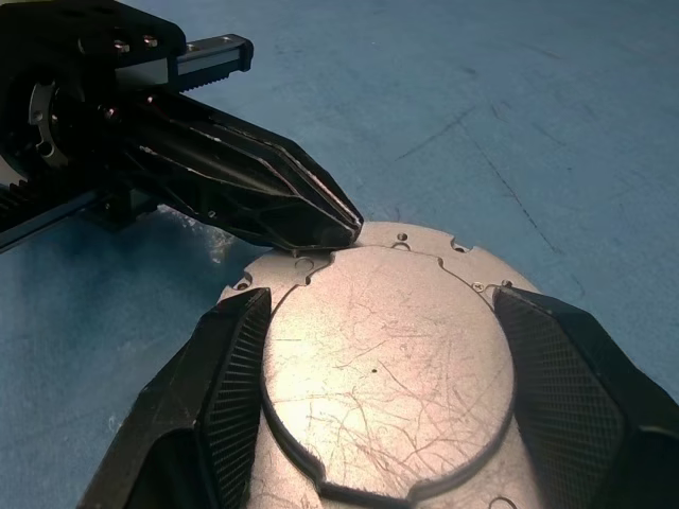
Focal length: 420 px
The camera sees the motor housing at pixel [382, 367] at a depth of 8.9 cm.
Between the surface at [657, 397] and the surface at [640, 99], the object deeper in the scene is the surface at [640, 99].
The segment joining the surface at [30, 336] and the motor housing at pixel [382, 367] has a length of 12.0 cm.
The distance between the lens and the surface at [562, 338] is 7.5 cm.
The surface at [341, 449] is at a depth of 7.8 cm.
